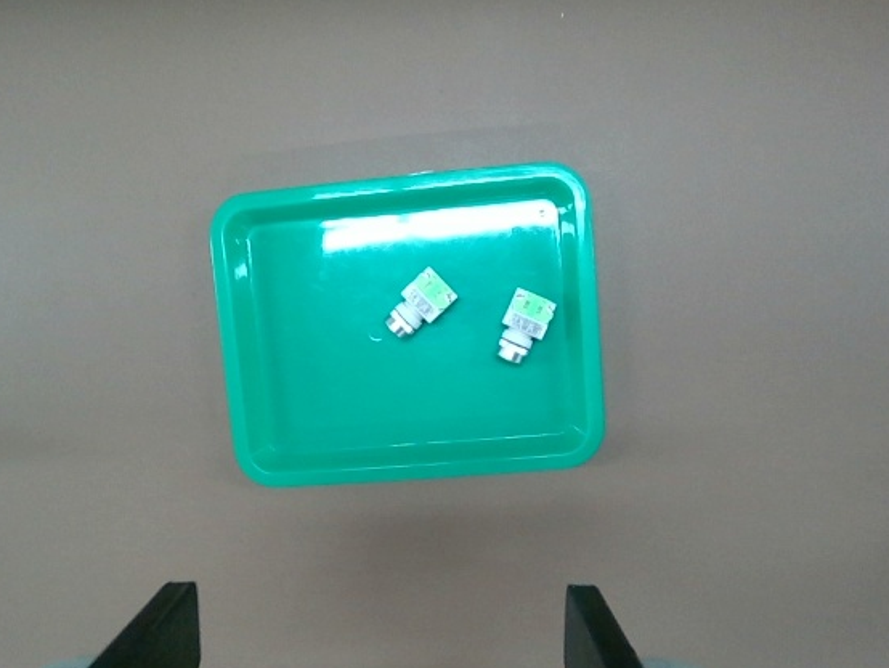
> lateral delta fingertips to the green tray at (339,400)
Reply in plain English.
Should be 7.0cm left.
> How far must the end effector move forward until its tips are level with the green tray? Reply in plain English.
It's 42.4cm.
